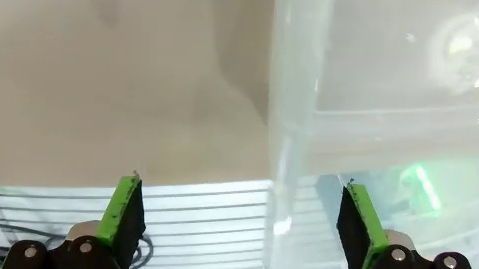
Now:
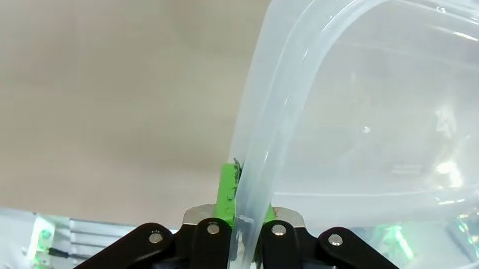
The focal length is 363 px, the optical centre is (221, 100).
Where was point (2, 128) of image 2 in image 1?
out of view
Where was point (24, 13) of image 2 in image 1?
out of view
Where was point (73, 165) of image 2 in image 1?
out of view
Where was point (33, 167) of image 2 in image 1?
out of view
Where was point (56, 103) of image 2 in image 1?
out of view
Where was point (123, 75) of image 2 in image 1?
out of view
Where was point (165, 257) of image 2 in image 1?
on the gripper
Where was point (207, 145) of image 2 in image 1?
out of view
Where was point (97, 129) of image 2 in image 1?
out of view
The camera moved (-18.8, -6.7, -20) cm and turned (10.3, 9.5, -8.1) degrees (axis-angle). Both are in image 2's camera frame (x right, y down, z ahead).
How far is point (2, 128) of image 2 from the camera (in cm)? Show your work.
In image 1: out of view, so can't triangulate
Depth by eye ≈ 31.2 cm
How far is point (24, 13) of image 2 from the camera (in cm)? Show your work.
In image 1: out of view, so can't triangulate
Depth by eye ≈ 27.3 cm
